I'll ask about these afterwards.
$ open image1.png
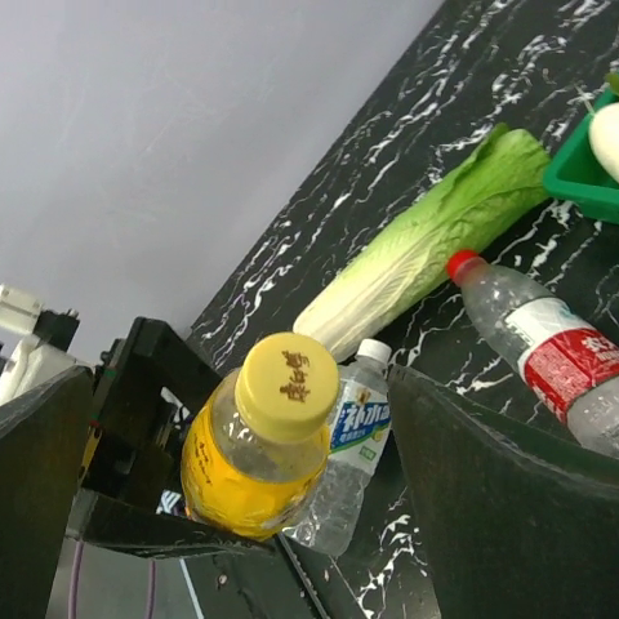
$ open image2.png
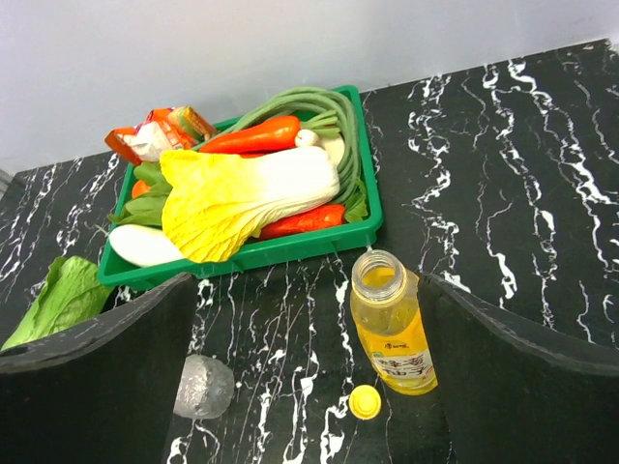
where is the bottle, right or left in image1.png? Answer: right
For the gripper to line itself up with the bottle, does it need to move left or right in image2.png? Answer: left
